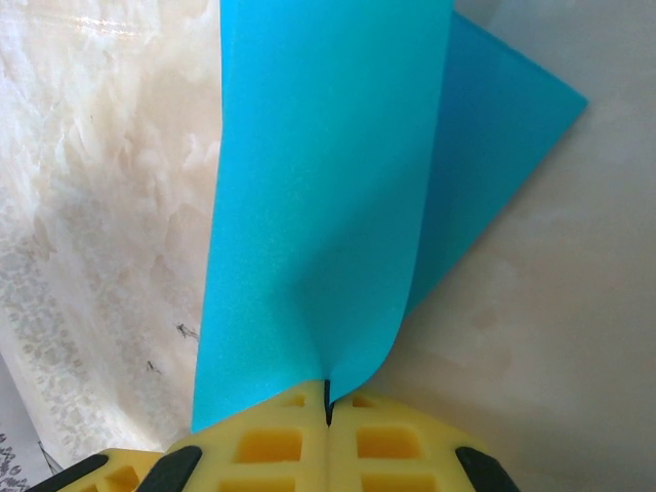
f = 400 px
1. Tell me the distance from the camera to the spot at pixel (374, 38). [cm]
About 6.7 centimetres from the camera.
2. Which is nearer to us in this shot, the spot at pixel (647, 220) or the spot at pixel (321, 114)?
It looks like the spot at pixel (647, 220) is nearer.
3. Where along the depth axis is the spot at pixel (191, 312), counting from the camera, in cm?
14.8 centimetres from the camera.
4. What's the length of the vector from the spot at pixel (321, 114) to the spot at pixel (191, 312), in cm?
roughly 9.9 centimetres
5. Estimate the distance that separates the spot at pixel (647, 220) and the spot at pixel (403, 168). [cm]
Straight line: 3.6 centimetres.
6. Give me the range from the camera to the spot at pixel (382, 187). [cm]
About 7.5 centimetres from the camera.
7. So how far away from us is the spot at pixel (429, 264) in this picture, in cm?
Depth: 7.5 centimetres.
